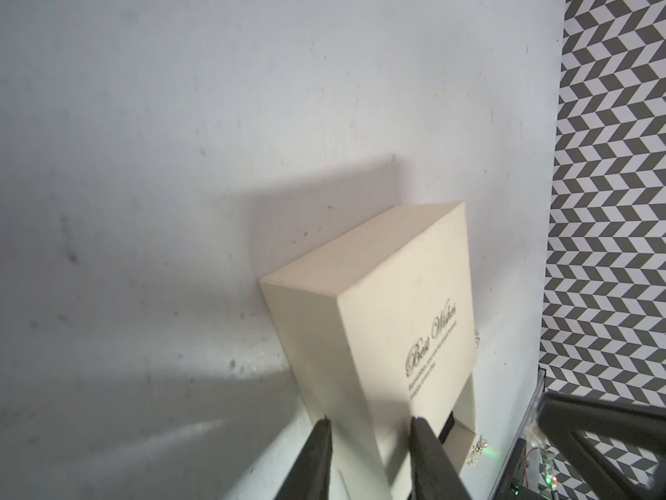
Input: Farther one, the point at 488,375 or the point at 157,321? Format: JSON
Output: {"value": "point at 488,375"}
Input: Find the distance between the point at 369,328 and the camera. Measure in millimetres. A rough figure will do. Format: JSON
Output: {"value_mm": 73}
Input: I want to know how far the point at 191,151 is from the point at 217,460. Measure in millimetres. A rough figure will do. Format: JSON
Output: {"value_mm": 80}
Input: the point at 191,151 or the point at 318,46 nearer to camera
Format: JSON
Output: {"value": "point at 191,151"}
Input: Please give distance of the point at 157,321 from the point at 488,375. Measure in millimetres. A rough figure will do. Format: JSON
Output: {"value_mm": 329}
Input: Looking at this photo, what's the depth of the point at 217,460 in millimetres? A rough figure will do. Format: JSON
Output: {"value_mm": 82}
